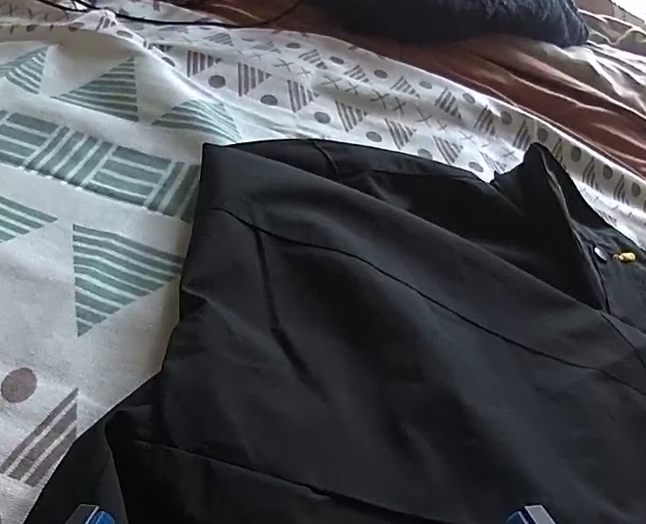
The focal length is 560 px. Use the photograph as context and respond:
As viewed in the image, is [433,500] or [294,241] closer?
[433,500]

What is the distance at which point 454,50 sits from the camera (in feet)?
2.059

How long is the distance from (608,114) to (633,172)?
0.111 meters

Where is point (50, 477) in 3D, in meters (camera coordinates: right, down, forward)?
(-0.085, 0.064, 0.147)

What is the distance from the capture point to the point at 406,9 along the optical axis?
58.6cm

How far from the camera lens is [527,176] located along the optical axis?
1.270 ft

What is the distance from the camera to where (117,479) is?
14.9cm

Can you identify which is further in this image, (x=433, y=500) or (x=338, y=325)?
(x=338, y=325)

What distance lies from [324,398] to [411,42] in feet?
1.715

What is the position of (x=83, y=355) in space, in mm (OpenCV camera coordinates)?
(-95, 35, 203)

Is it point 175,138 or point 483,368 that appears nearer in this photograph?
point 483,368

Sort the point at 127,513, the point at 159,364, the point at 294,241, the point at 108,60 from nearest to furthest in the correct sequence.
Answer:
the point at 127,513 → the point at 159,364 → the point at 294,241 → the point at 108,60

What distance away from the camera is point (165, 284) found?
0.248 metres

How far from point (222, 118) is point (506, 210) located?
20.4 centimetres

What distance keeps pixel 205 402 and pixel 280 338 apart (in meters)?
0.054

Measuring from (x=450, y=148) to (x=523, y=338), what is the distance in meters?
0.229

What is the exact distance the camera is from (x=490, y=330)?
0.276 meters

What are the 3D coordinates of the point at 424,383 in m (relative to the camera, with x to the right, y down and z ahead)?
(0.043, 0.050, 0.226)

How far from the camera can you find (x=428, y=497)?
0.614 feet

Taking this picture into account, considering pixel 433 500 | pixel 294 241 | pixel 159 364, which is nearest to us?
pixel 433 500

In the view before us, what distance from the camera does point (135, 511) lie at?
0.147 metres

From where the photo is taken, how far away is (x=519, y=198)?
0.382 metres

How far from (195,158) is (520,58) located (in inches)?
20.04
